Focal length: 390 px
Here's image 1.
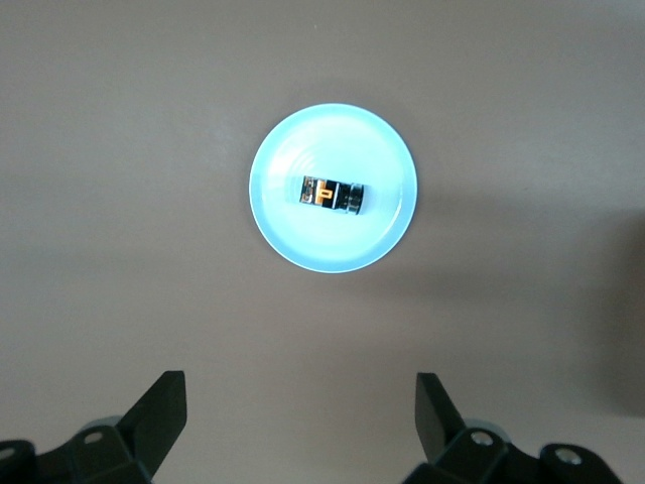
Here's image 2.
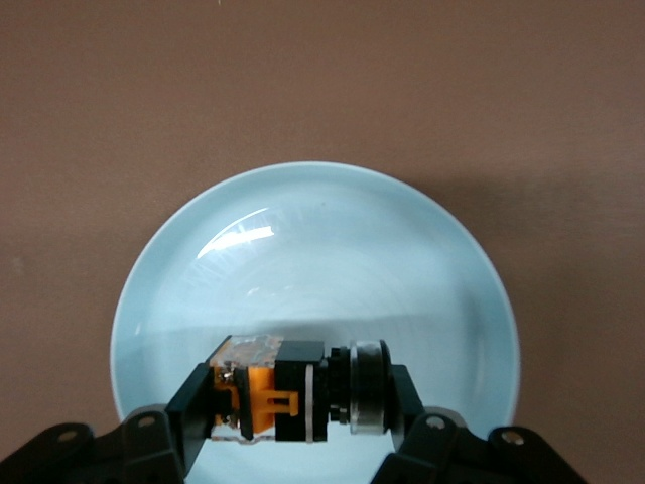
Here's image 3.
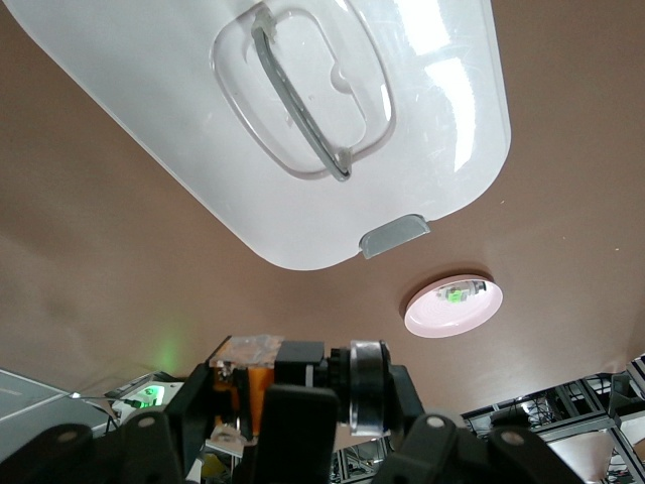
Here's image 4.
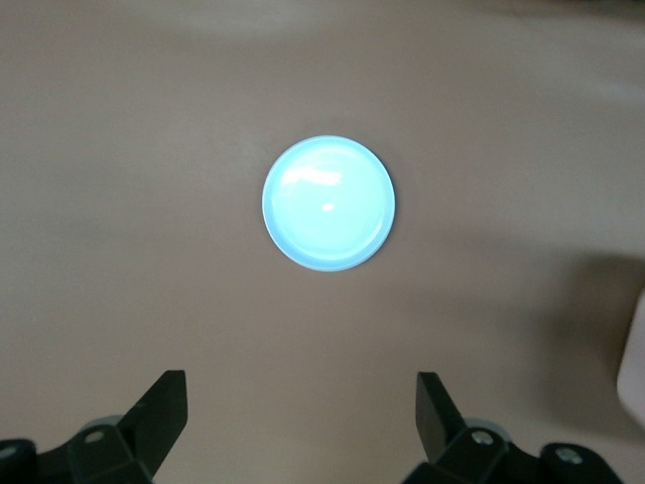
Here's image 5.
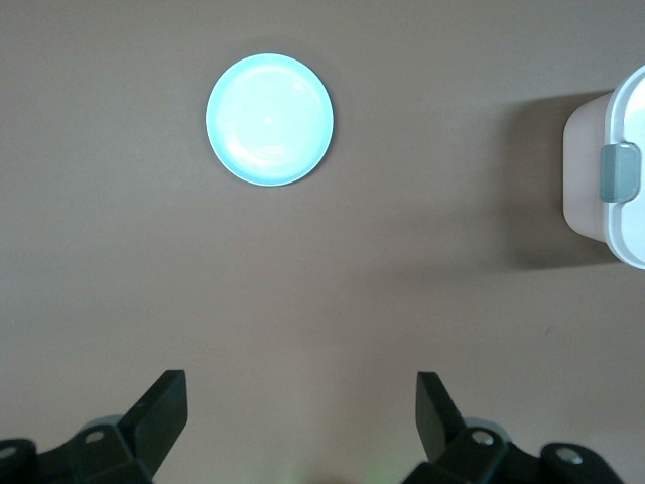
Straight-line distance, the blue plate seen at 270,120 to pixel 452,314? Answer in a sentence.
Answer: Measured in 3D, the distance from the blue plate seen at 270,120 to pixel 452,314 is 0.414 m.
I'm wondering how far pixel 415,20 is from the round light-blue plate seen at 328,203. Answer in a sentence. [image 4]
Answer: A string stretched from the round light-blue plate seen at 328,203 to pixel 415,20 would measure 0.269 m.
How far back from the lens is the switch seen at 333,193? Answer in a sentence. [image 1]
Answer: The switch seen at 333,193 lies at roughly 0.414 m from the camera.
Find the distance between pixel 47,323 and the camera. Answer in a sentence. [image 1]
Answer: Relative to the camera, pixel 47,323 sits at a depth of 0.496 m.
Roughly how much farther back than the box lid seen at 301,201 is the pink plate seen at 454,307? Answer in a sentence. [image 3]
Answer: Compared with the box lid seen at 301,201, the pink plate seen at 454,307 is farther from the lens by 0.407 m.
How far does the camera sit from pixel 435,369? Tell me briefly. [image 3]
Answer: Along the camera's viewing axis, pixel 435,369 is 0.935 m out.
